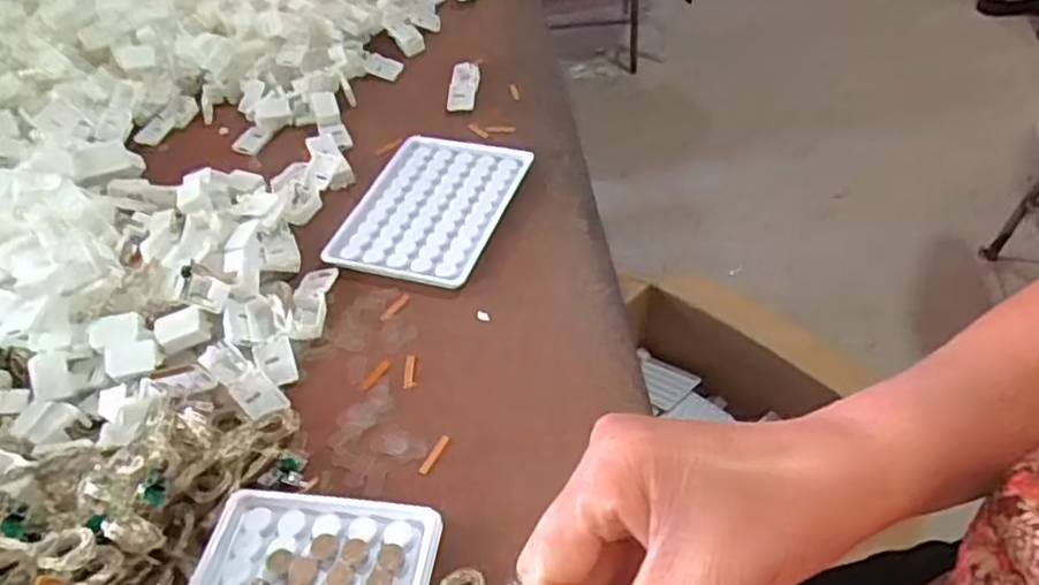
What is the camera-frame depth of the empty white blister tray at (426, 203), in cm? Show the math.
Edges: (321, 259), (533, 154)
Physical size across the view ≈ 15.2 cm
Size in pixels = √((533 − 321)² + (259 − 154)²) = 237 px
Focal length ≈ 760 px
Depth = focal length × physical size / size in pixels = 760 × 15.2 / 237 = 48.7 cm
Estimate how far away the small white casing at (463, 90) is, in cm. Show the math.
Edges: (469, 62), (457, 112)
Physical size across the view ≈ 4.0 cm
Size in pixels = √((469 − 457)² + (112 − 62)²) = 51 px
Depth = focal length × physical size / size in pixels = 760 × 4.0 / 51 = 59.6 cm
